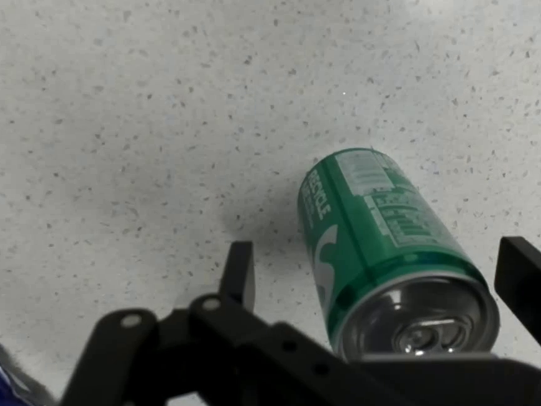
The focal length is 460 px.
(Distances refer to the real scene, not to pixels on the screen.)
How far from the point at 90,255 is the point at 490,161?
0.217 metres

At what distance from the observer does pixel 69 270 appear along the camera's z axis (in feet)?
0.821

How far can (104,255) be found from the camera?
9.73 inches

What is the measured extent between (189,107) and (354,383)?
165mm

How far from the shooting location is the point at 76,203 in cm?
23.4

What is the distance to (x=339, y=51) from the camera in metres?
0.207

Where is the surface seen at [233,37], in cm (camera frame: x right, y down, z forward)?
(-1.6, -7.3, 20.3)

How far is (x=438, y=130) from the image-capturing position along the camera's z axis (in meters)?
0.226

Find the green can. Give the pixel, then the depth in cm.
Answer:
(388,254), 14.9 cm

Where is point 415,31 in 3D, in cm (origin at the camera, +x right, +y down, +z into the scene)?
(6.6, -7.8, 20.5)

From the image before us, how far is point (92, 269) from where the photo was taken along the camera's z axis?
25.1cm

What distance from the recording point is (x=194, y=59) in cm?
20.6

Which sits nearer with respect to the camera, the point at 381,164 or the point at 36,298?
the point at 381,164

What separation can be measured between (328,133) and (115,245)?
0.414ft

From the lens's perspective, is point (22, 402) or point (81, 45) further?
point (22, 402)

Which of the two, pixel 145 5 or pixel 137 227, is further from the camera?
pixel 137 227

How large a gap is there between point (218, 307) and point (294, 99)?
128mm

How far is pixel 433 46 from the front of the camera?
0.684 ft
